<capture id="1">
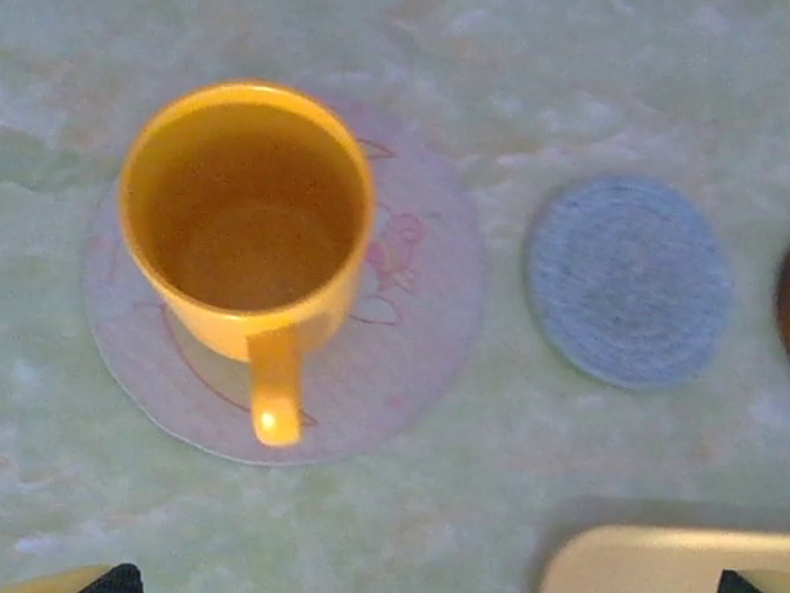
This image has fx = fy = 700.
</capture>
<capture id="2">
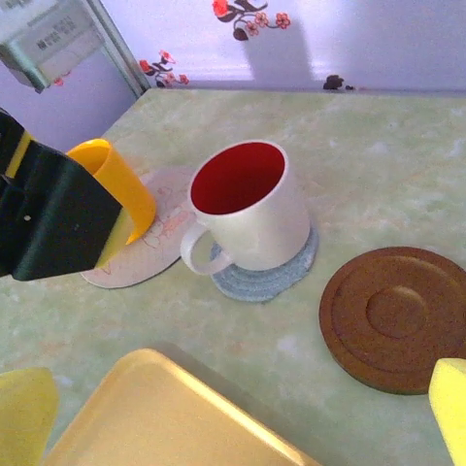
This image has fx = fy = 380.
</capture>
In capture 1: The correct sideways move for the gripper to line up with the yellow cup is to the left.
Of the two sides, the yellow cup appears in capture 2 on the left.
